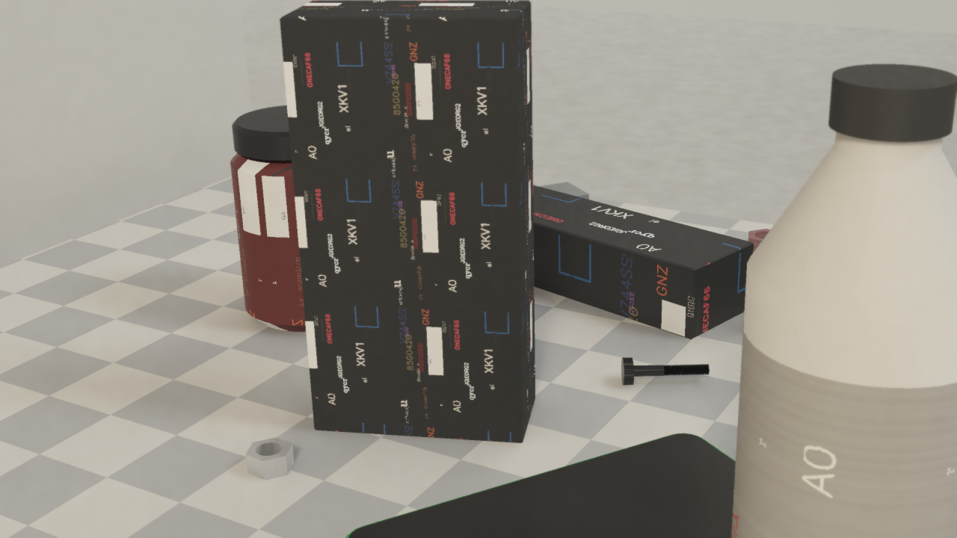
The distance from the camera to the nut near <270, 458> is 46.6 cm.
The distance from the camera to the box near <415, 214> comes out to 46.1 cm.
The camera is separated from the bolt near <658, 370> by 53.2 cm.
The camera depth at point <715, 129> is 344.7 cm.
The distance between the lens and point <904, 382> is 29.9 cm.
